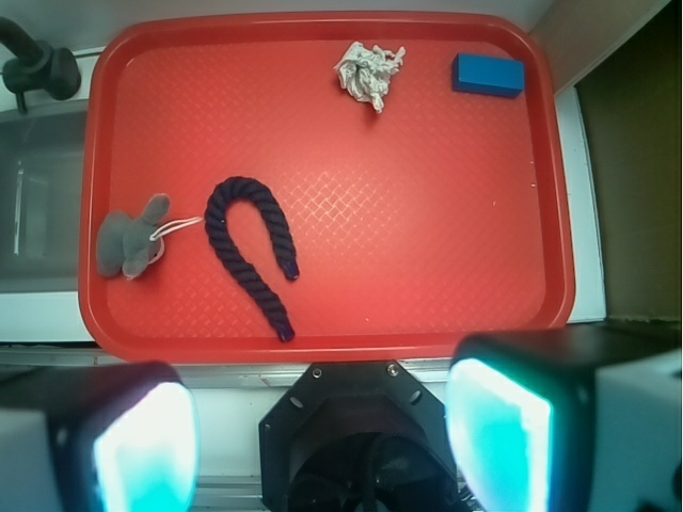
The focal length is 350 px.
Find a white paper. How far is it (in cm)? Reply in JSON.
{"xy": [367, 70], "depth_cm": 28.6}
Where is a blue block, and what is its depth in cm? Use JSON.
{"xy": [488, 75], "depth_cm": 29.8}
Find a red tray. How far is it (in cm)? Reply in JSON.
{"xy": [544, 213], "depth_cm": 29.7}
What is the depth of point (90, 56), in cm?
32.0
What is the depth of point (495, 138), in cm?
30.6
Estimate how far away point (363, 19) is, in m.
0.30
